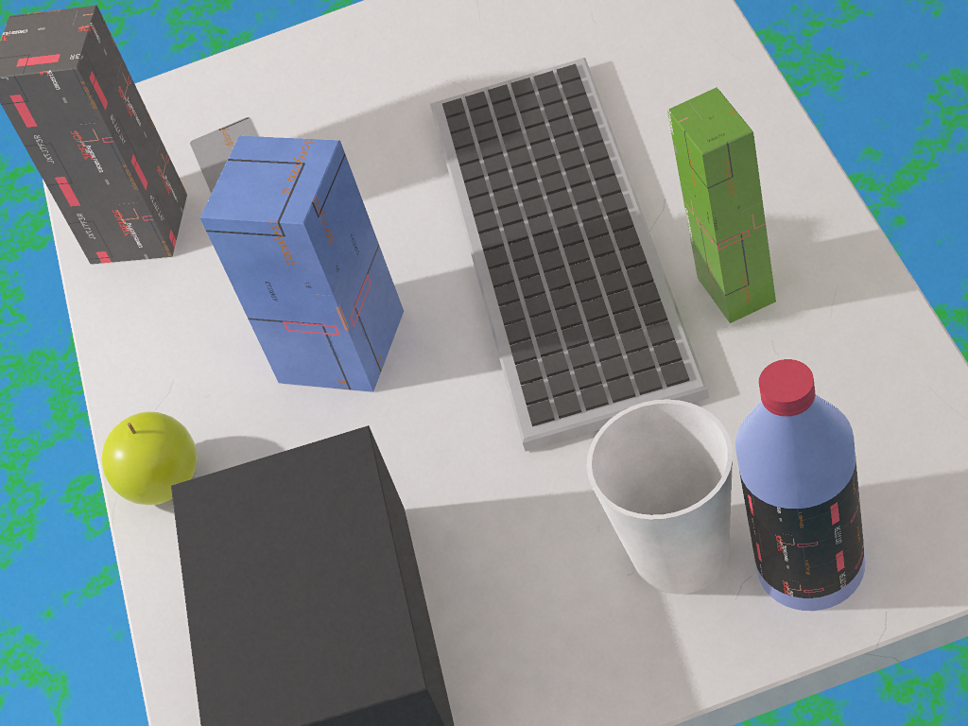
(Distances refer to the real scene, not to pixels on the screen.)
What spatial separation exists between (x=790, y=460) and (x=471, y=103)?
53.8cm

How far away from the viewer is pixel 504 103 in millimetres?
1451

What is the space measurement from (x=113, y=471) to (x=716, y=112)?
0.471 meters

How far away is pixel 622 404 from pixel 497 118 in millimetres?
308

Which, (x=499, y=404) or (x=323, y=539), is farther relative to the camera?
(x=499, y=404)

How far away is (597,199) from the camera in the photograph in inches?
53.84

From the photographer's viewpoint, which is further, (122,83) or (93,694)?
(93,694)

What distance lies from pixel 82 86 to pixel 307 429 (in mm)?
292

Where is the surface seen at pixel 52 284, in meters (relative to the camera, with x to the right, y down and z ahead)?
(-0.634, -0.116, 2.700)

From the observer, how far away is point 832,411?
103.7 cm

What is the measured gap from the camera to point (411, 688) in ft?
3.420

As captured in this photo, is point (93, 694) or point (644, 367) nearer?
point (644, 367)

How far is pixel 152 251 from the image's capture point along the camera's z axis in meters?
1.441

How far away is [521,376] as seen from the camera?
50.10 inches

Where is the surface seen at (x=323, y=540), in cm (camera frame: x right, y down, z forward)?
(-9.8, 10.8, 112.1)

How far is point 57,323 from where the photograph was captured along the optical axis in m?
2.646

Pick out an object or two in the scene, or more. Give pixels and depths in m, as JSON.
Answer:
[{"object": "cup", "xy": [665, 478], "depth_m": 1.168}, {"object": "bottle", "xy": [801, 492], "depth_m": 1.032}]

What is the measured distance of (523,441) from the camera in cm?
124.3
